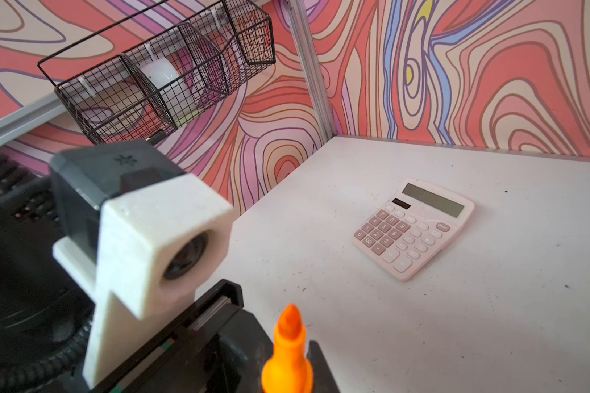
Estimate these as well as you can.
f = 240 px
Query: If a robot asked for the item further right, in the camera's view, chose wrongly, which did it take, the orange pen seen at column 288, row 373 or the pink calculator seen at column 416, row 224? Answer in JSON.
Result: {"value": "the orange pen"}
Query: In the camera image, the pink calculator seen at column 416, row 224 is present on which side of the orange pen seen at column 288, row 373: right or left? Answer in JSON.
Result: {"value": "right"}
Query: To stretch a string straight from the camera to one object, which needs the longer string, the pink calculator seen at column 416, row 224 or the orange pen seen at column 288, row 373? Answer in JSON.
Result: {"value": "the pink calculator"}
